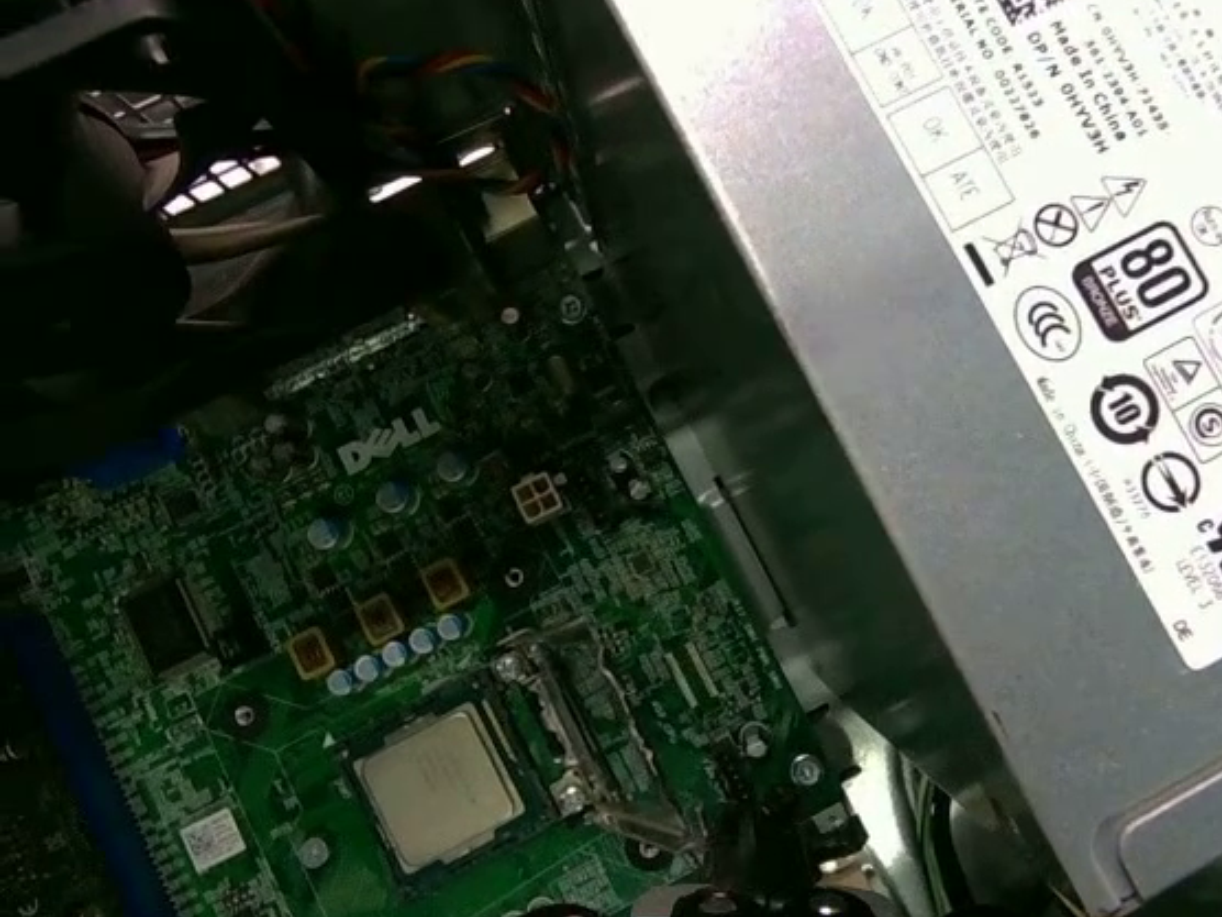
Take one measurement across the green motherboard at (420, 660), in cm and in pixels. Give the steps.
Physical size ~ 15.9 cm
Edge pixels: (125, 797), (706, 529)
Size in the image = sqrt((706 - 125)**2 + (797 - 529)**2) = 640 px
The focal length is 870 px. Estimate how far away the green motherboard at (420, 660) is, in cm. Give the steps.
Distance = focal length * physical size / size in the image = 870 * 15.9 / 640 = 21.6 cm
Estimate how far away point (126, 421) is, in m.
0.170
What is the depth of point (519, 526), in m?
0.224
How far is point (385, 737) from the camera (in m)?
0.212
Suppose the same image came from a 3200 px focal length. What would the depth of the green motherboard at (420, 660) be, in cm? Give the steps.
Distance = focal length * physical size / size in the image = 3200 * 15.9 / 640 = 79.5 cm
